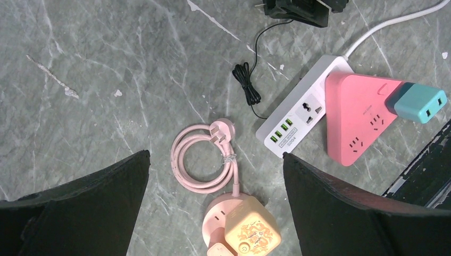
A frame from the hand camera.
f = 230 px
Centering the tool tip on the white power strip at column 299, row 112 calls for a sideways translation of 11 centimetres to the right.
From the fingertips, the distance to the pink triangular power strip at column 359, row 116 comes to 25 centimetres.
The gripper's remaining advance to be level with the teal plug is 12 centimetres.
To be in line with the teal plug, the fingertips should slide 24 centimetres to the right.
